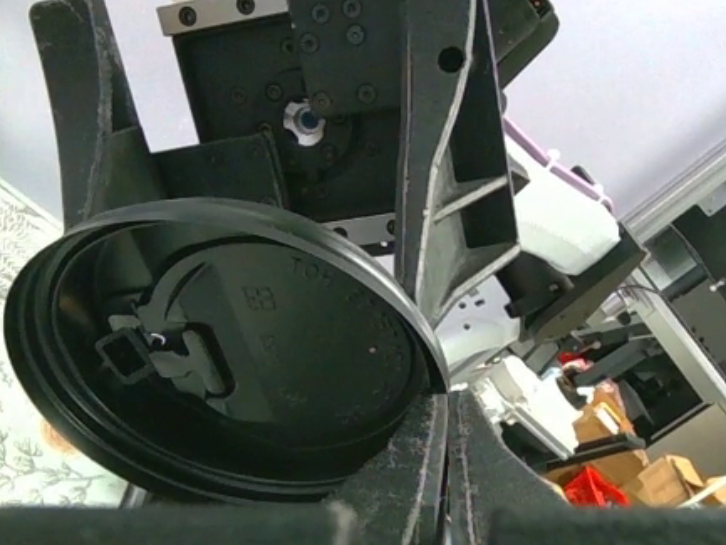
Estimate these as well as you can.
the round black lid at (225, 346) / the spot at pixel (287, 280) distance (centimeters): 2.4
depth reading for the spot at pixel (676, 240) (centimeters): 96.9
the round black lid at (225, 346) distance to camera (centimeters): 15.5
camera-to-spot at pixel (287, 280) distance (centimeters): 14.1
